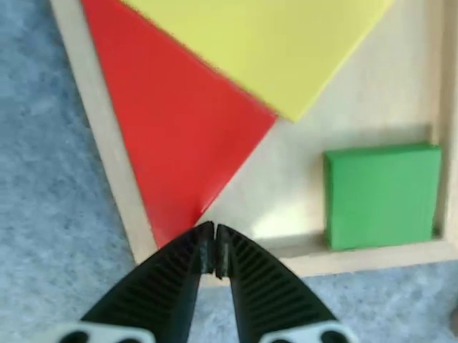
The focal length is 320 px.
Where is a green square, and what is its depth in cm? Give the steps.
Position in the image: (381, 189)
Edges: (326, 200), (436, 192)
Apparent size = √((436 − 326)² + (200 − 192)²) = 110 px
Actual size ≈ 3.6 cm
Depth = focal length × actual size / apparent size = 320 × 3.6 / 110 = 10.5 cm
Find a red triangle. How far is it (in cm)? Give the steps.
Position in the image: (191, 128)
Edges: (120, 123), (236, 86)
Apparent size = √((236 − 120)² + (123 − 86)²) = 122 px
Actual size ≈ 3.9 cm
Depth = focal length × actual size / apparent size = 320 × 3.9 / 122 = 10.2 cm
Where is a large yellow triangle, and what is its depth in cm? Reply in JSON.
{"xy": [280, 48], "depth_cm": 9.4}
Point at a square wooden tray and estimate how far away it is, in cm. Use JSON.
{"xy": [391, 94], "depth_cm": 10.4}
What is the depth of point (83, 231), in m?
0.124
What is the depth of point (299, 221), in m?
0.120
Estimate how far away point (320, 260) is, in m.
0.118
